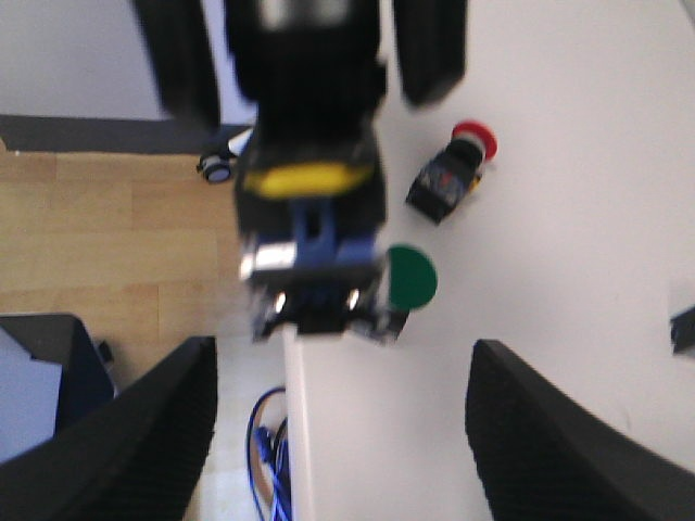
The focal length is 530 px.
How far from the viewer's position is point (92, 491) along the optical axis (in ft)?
0.201

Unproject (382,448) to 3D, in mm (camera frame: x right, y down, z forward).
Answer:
(24, 122, 327)

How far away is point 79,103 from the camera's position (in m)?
1.100

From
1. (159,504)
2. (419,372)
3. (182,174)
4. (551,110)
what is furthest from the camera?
(182,174)

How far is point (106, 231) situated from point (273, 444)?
56.5 cm

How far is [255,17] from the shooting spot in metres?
0.084

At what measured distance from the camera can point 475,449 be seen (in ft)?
0.368

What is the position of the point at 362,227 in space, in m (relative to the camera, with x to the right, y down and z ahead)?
(0.003, -0.004, 0.098)

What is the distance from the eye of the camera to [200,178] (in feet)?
4.089

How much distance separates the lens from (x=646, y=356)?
40.5cm

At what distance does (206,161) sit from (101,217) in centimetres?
26.2

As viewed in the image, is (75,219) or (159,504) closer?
(159,504)

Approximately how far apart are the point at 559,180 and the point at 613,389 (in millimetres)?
174

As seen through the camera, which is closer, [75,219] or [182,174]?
[75,219]

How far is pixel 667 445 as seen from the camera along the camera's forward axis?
1.238ft

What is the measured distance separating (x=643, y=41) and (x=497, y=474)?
595 mm

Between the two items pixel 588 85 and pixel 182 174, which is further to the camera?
pixel 182 174

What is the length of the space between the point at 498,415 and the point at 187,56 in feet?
0.265

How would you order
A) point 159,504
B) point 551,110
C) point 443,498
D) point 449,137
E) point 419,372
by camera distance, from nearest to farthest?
point 159,504 → point 443,498 → point 419,372 → point 449,137 → point 551,110

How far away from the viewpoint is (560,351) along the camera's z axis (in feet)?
1.275

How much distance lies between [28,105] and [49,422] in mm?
673

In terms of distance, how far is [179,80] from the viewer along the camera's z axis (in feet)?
0.262

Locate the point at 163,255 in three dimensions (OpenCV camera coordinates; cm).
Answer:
(-38.7, 1.6, 114.9)
